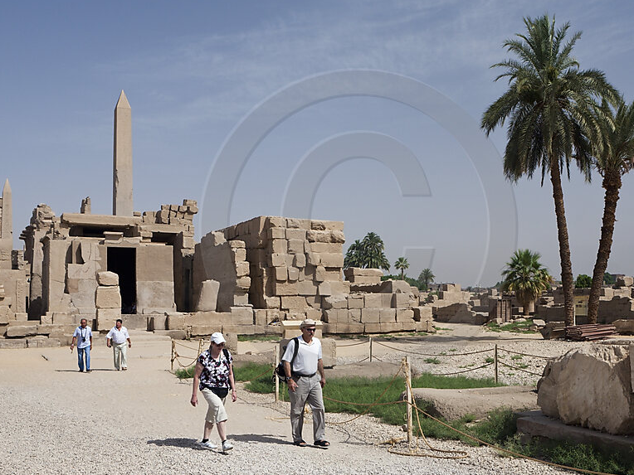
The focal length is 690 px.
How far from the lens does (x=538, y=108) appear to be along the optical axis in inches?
821

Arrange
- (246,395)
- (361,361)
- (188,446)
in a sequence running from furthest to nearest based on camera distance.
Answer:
(361,361) > (246,395) > (188,446)

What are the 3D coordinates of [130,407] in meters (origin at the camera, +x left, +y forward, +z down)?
(2.53, 9.68, 2.32)

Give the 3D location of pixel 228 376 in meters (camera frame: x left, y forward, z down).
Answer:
(0.91, 7.31, 1.45)

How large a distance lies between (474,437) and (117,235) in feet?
56.7

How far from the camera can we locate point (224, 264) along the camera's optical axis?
21.5m

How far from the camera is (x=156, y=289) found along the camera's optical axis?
22146mm

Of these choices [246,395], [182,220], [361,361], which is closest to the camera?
[246,395]

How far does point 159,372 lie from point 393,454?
24.8ft

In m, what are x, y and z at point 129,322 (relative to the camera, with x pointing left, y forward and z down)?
(5.29, 20.01, 2.41)

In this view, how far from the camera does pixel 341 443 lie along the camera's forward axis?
7521 millimetres

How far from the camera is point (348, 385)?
10.9 m

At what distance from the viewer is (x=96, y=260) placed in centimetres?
2140

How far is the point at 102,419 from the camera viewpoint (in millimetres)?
8738

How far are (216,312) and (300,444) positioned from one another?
13.2 metres

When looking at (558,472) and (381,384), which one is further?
(381,384)

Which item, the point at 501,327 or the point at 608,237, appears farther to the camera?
the point at 501,327

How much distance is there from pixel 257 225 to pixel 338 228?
2637 millimetres

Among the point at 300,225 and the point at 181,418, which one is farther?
the point at 300,225

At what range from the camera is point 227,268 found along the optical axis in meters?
21.3

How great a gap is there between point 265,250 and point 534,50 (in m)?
10.4

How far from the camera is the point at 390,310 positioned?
21.7 m

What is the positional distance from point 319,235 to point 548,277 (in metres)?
17.0
